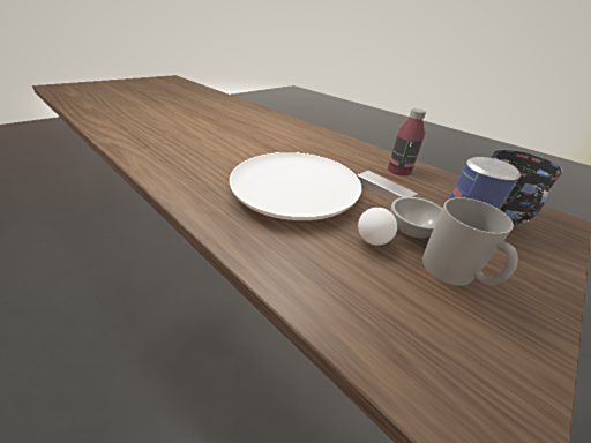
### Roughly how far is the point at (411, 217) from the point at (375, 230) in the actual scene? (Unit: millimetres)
126 mm

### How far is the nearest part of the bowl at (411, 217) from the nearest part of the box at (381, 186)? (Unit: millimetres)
20 mm

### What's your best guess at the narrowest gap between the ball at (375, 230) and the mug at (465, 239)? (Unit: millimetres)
45 mm

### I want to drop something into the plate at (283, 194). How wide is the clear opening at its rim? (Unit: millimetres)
244 mm

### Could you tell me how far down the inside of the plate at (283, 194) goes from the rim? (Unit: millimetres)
25 mm

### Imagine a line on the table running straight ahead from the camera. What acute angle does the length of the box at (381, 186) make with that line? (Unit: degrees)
44°

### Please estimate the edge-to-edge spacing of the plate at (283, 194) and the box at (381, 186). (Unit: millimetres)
12 mm

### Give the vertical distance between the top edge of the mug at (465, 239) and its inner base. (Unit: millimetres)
90 mm

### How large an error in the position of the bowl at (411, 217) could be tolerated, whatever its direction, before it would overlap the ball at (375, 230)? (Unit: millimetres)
10 mm

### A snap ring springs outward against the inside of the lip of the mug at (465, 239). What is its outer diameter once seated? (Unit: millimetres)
74 mm

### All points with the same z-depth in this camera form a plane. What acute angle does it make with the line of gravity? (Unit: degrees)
37°

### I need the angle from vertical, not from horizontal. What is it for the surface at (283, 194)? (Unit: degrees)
90°

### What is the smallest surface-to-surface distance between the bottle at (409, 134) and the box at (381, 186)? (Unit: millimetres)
79 mm

